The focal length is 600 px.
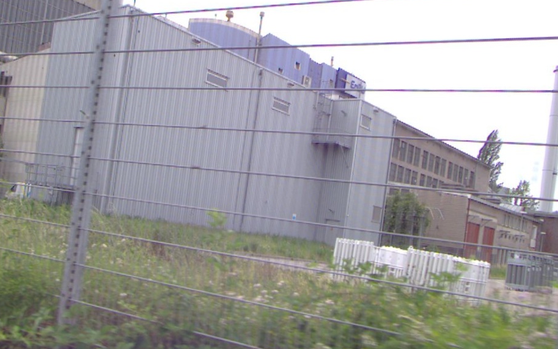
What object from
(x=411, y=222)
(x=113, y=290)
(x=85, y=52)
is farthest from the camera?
(x=411, y=222)

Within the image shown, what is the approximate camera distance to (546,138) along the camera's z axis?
8.24 ft

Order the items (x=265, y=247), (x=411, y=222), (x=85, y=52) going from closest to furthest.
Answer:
1. (x=85, y=52)
2. (x=265, y=247)
3. (x=411, y=222)

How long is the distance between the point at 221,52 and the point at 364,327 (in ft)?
7.94

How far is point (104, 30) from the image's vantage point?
3.49 meters

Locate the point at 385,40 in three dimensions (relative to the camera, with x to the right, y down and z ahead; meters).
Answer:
(0.43, -0.52, 2.53)

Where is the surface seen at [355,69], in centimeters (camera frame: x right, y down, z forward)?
(33, -44, 276)

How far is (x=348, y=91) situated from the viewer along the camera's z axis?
2751mm

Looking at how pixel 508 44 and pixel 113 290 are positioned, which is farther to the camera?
pixel 113 290

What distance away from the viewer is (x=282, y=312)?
4345 mm

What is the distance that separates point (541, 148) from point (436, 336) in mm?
2185

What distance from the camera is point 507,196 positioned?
2.40m

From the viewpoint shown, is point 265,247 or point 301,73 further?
point 265,247

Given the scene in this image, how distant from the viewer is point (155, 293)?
13.0ft

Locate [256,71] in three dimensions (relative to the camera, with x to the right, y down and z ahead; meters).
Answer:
(-0.11, -0.48, 2.99)

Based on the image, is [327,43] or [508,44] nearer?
[508,44]

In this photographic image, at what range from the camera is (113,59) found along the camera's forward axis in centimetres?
352

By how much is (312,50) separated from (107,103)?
1253mm

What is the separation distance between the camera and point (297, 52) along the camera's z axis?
2.91 m

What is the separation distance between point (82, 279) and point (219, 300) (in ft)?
3.64

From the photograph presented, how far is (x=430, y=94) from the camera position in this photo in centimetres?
259

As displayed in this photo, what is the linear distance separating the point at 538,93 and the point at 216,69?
1472 millimetres

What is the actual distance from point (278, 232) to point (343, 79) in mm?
44547
